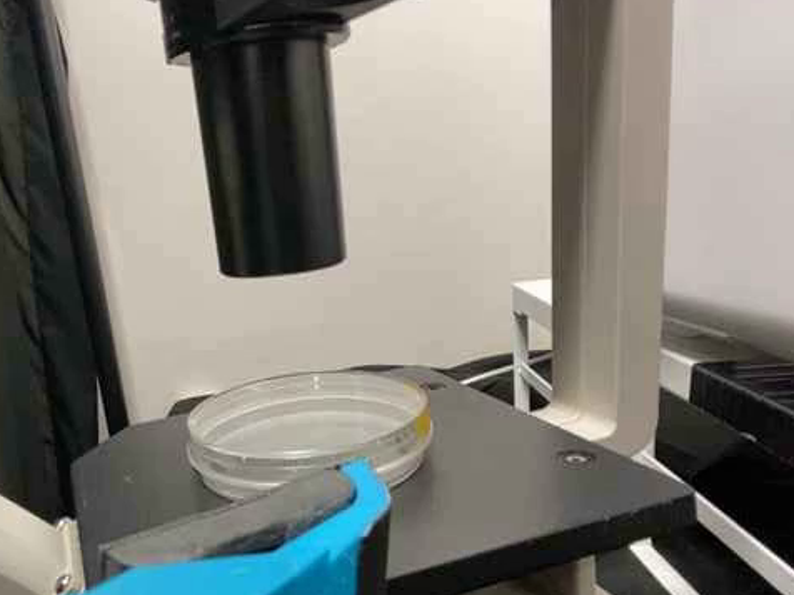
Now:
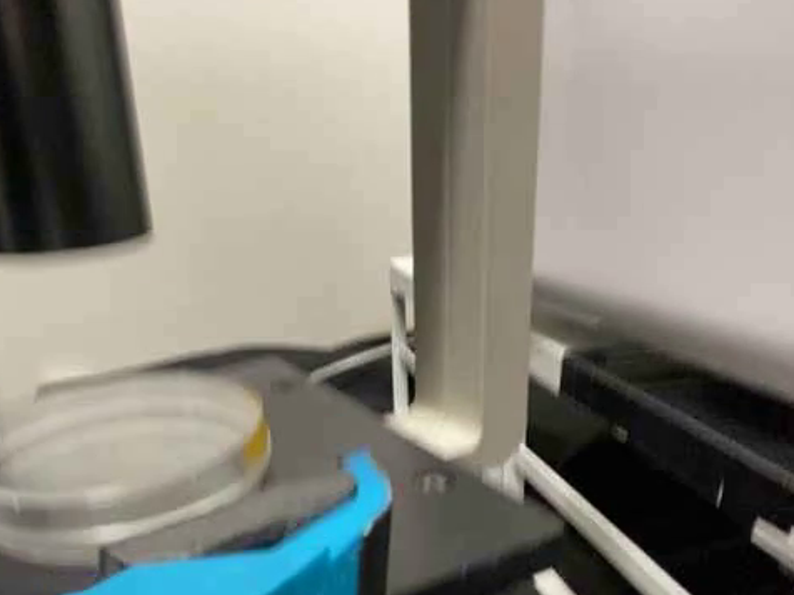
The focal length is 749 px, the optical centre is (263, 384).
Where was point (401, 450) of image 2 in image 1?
[547, 435]
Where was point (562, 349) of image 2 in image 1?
[691, 363]
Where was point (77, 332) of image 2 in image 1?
[211, 354]
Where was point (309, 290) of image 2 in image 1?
[430, 316]
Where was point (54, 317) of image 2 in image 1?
[190, 341]
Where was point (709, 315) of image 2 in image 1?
out of view
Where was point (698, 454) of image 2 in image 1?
out of view
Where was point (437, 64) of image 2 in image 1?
[577, 110]
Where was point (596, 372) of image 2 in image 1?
[725, 383]
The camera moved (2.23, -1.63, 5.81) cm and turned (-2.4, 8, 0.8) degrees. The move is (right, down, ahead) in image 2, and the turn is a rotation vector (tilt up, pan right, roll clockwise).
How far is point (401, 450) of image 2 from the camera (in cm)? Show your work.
Match in image 1: (547, 435)
Lens distortion: small
Without the rotation = (547, 435) rotated by (2.4, -8, -0.8) degrees = (433, 399)
Shift in y = 399 - 450 = -51 px
Pixels from centre = 399 - 384 = 15 px
Depth = (focal length * move down - pixels from centre * move ahead) / shift = (749 * (-1.63) - 15 * 5.81) / (-51) = (-1220.87 - 87.15) / (-51) = -1308.02 / (-51) = 25.6 cm
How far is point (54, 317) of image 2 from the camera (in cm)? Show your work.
Match in image 1: (190, 341)
Lens distortion: small
Without the rotation = (190, 341) rotated by (2.4, -8, -0.8) degrees = (81, 310)
Shift in x = 81 - 54 = 27 px
Pixels from centre = 81 - 263 = -182 px
Depth = (focal length * move right - pixels from centre * move ahead) / shift = (749 * 2.23 - (-182) * 5.81) / 27 = (1670.27 - (-1057.42)) / 27 = 2727.69 / 27 = 101.0 cm
